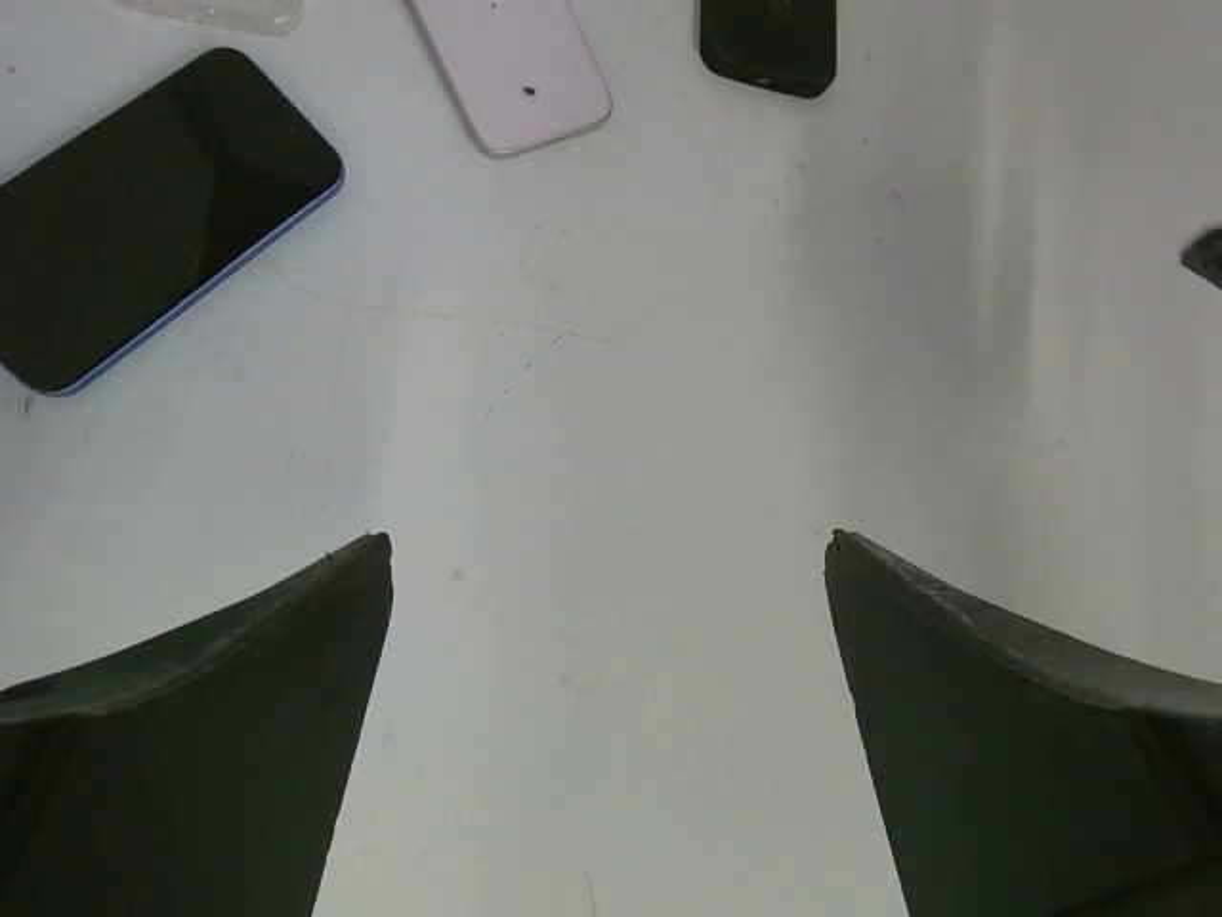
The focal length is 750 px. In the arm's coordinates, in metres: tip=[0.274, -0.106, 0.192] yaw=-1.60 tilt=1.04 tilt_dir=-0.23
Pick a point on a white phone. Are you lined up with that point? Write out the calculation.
White phone: at (516, 58)
Spot straight below the gripper: (470, 551)
Error right in the picture: about 0.015 m
Error up in the picture: about 0.224 m
Picture right, in the arm's axes = (cos(yaw), sin(yaw)) = (cos(-1.60), sin(-1.60)) = (-0.029, -1.000)
Picture up, in the arm's axes = (-sin(yaw), cos(yaw)) = (1.000, -0.029)
Move = error right * picture right + error up * picture up = 0.015 * (-0.029, -1.000) + 0.224 * (1.000, -0.029) = (0.224, -0.021) m
Target = tip + move = (0.274, -0.106) + (0.224, -0.021) = (0.498, -0.127) m
Distance to move = sqrt(0.224^2 + (-0.021)^2) = 0.225 m
Lined up (within 0.02 m)? 0.225 >= 0.02, so no
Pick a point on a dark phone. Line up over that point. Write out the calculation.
Dark phone: at (774, 46)
Spot straight below the gripper: (470, 551)
Error right in the picture: about 0.149 m
Error up in the picture: about 0.255 m
Picture right, in the arm's axes = (cos(yaw), sin(yaw)) = (cos(-1.60), sin(-1.60)) = (-0.029, -1.000)
Picture up, in the arm's axes = (-sin(yaw), cos(yaw)) = (1.000, -0.029)
Move = error right * picture right + error up * picture up = 0.149 * (-0.029, -1.000) + 0.255 * (1.000, -0.029) = (0.251, -0.156) m
Target = tip + move = (0.274, -0.106) + (0.251, -0.156) = (0.525, -0.262) m
Distance to move = sqrt(0.251^2 + (-0.156)^2) = 0.296 m
Lined up before the move (within 0.02 m)? 0.296 >= 0.02, so no
